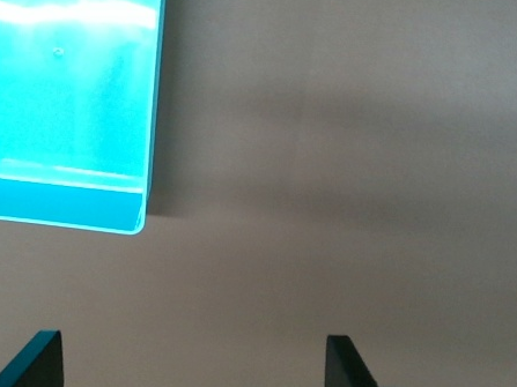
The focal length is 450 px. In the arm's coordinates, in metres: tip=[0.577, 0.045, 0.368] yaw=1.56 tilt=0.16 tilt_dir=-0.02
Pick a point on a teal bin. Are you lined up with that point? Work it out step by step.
Teal bin: pixel (46, 82)
Spot straight below the gripper: (214, 166)
Gap right in the image ≈ -0.184 m
Gap up in the image ≈ 0.099 m
Image right, in the arm's axes = (cos(yaw), sin(yaw)) = (cos(1.56), sin(1.56)) = (0.011, 1.000)
Image up, in the arm's axes = (-sin(yaw), cos(yaw)) = (-1.000, 0.011)
Move = gap right · image right + gap up · image up = -0.184 · (0.011, 1.000) + 0.099 · (-1.000, 0.011) = (-0.101, -0.183) m
Goal = tip + move = (0.577, 0.045) + (-0.101, -0.183) = (0.476, -0.138) m
Distance to move = √((-0.101)² + (-0.183)²) = 0.209 m
Lined up (within 0.02 m)? 0.209 ≥ 0.02, so no
